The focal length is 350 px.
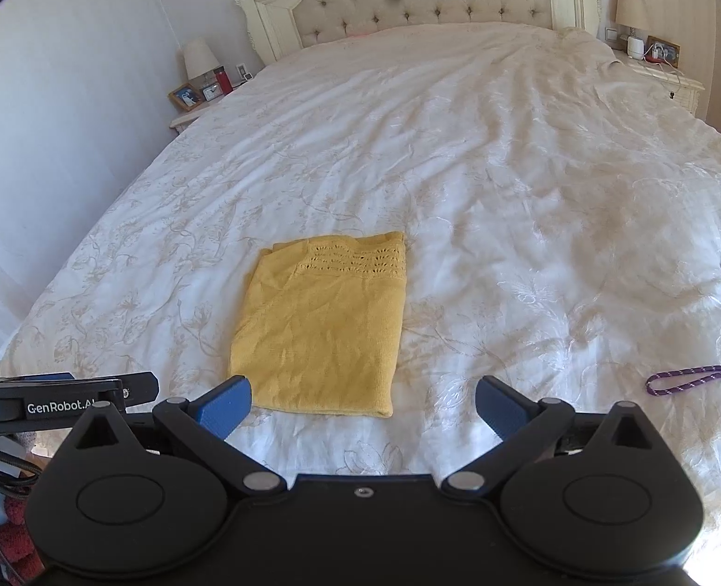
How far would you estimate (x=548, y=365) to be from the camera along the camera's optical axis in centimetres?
29.5

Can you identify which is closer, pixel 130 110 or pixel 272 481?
pixel 272 481

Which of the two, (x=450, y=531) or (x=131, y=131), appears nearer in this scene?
(x=450, y=531)

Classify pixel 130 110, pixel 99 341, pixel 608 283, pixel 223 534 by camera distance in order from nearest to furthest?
pixel 223 534 < pixel 608 283 < pixel 99 341 < pixel 130 110

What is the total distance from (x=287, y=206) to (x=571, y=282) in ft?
1.489

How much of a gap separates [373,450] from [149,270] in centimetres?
52.2

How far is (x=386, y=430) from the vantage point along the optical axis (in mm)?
302

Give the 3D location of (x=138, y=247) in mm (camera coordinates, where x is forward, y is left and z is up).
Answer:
(620, 469, 98)

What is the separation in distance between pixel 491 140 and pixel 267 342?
0.529m

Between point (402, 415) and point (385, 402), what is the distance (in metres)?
0.023

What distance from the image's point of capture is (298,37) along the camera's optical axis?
1.468 m

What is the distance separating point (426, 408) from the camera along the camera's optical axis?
1.000 ft

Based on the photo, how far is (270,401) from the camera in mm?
338

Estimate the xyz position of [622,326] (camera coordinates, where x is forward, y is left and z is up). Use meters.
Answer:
(0.290, -0.279, -0.034)

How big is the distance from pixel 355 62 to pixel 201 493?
52.88 inches

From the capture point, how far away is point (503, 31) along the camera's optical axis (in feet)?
3.342

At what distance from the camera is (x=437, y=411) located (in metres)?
0.300

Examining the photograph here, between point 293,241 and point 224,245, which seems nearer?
point 293,241

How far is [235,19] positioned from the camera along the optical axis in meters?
1.417

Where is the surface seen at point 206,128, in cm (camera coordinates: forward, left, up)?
(95.6, 50.2, 53.6)

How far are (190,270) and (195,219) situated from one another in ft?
0.507

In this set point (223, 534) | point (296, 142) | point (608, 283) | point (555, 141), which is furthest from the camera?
point (296, 142)

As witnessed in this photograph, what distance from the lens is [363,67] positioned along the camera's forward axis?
1.006 m
